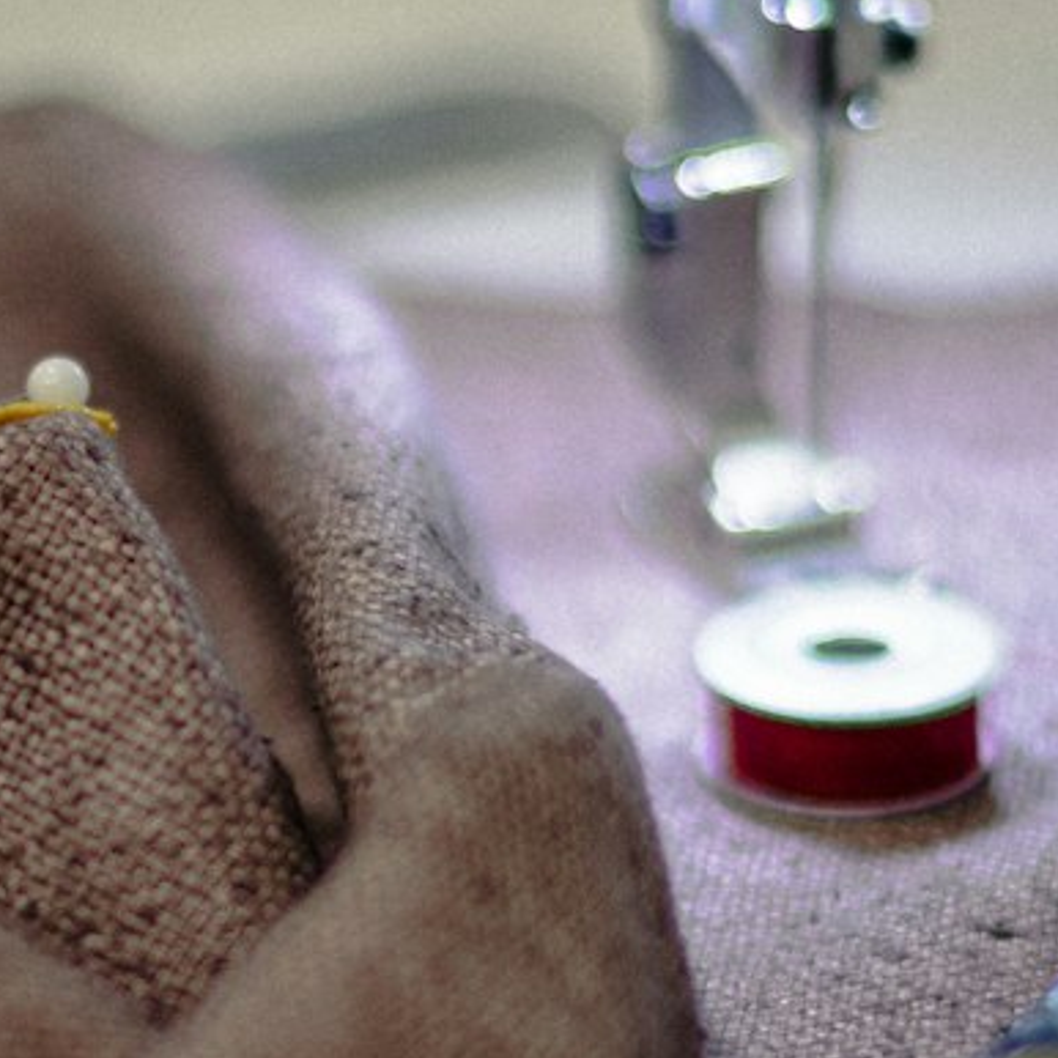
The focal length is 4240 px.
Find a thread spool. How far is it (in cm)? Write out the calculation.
Pixel: (848, 694)
Edge pixels: (708, 700), (990, 692)
Size in pixels = sqrt((990 - 708)**2 + (700 - 692)**2) = 282 px
True size ~ 2.3 cm
Distance from the camera = focal length * true size / size in pixels = 4240 * 2.3 / 282 = 34.6 cm
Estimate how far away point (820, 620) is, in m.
0.35
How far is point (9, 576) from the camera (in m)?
0.30
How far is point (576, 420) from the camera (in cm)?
43.1
